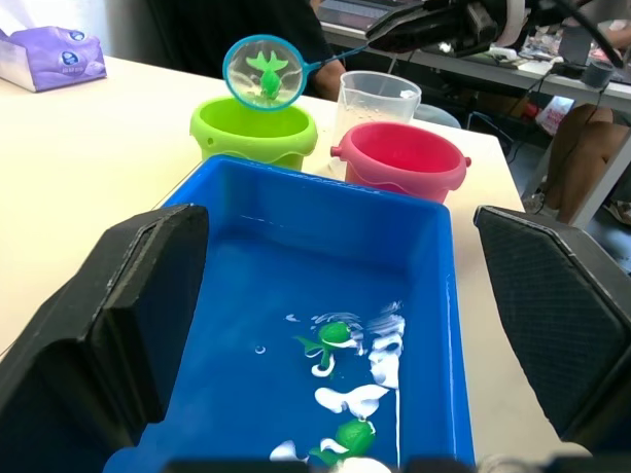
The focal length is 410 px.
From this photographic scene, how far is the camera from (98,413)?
6.1 centimetres

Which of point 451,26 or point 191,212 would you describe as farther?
point 451,26

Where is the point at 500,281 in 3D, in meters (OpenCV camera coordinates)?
(0.040, 0.010, 0.087)

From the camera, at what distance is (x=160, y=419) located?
7.0 cm

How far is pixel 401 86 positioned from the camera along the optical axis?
52.4 cm

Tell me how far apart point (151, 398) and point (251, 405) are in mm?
182

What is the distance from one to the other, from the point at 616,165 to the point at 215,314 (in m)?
1.26

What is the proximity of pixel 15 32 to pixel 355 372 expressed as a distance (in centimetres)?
65.0

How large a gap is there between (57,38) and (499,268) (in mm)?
705

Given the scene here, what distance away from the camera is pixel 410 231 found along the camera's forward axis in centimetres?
32.2

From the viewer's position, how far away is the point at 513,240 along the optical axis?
0.268 ft

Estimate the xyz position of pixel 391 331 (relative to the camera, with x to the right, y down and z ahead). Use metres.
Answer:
(0.054, 0.068, 0.288)

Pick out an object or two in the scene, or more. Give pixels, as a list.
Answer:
- clear cup (374, 100)

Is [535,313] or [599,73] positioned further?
[599,73]

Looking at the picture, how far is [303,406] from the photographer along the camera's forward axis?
23.6 cm

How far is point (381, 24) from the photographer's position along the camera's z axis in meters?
0.36

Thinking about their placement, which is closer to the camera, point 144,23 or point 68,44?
point 68,44

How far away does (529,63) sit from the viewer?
111.4 centimetres
